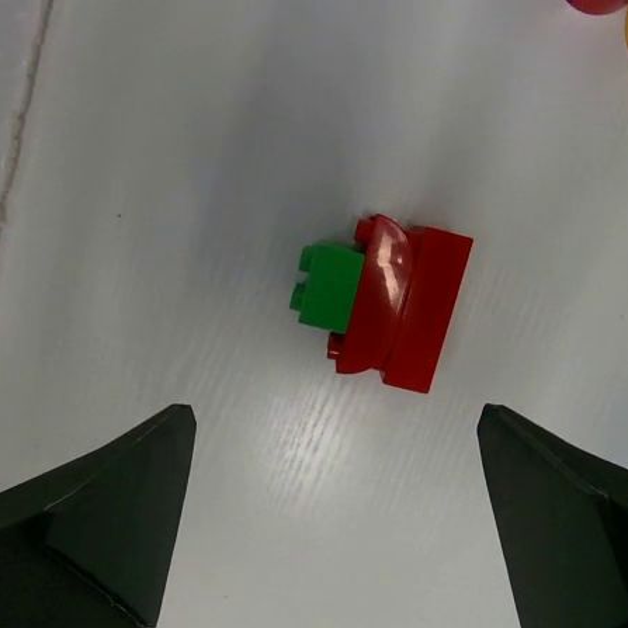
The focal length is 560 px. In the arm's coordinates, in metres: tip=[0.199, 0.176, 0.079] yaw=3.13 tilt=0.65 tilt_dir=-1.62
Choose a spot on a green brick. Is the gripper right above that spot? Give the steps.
Green brick: pixel (323, 298)
Where the gripper would land: (330, 362)
Gap right in the picture ≈ -0.002 m
Gap up in the picture ≈ 0.026 m
Picture right, in the arm's axes = (cos(yaw), sin(yaw)) = (cos(3.13), sin(3.13)) = (-1.000, 0.012)
Picture up, in the arm's axes = (-sin(yaw), cos(yaw)) = (-0.012, -1.000)
Move = gap right · picture right + gap up · picture up = -0.002 · (-1.000, 0.012) + 0.026 · (-0.012, -1.000) = (0.002, -0.026) m
Target = tip + move = (0.199, 0.176) + (0.002, -0.026) = (0.201, 0.150) m
Length of the move = √(0.002² + (-0.026)²) = 0.026 m
Lined up (within 0.02 m)? 0.026 ≥ 0.02, so no
